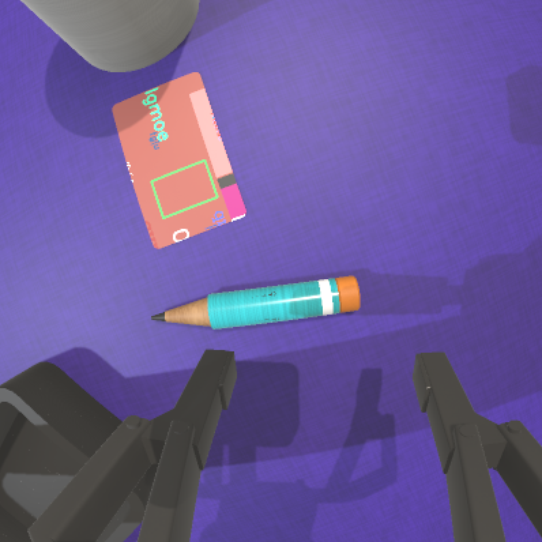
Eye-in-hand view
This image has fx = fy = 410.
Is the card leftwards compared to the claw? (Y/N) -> Y
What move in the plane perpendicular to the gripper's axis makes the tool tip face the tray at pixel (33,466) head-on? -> left: 7.6 in / down: 4.6 in
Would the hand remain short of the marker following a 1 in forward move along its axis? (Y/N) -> Y
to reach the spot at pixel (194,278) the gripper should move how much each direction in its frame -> left: 2.8 in / up: 0.1 in / forward: 2.7 in
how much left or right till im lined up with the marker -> left: 1.1 in
